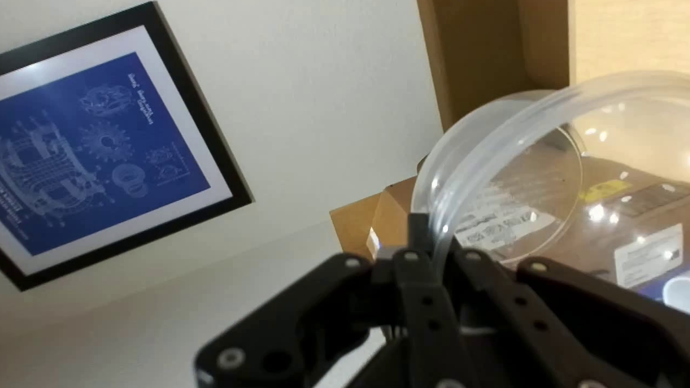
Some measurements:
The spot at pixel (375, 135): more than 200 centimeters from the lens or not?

No

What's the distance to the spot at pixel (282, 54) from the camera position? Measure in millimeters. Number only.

1147

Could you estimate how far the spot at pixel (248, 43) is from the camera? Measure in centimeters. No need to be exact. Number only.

112

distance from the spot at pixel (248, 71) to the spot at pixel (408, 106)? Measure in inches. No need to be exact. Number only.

20

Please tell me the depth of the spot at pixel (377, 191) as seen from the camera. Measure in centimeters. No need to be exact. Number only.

138

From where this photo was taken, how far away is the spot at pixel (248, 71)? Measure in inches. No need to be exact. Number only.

45

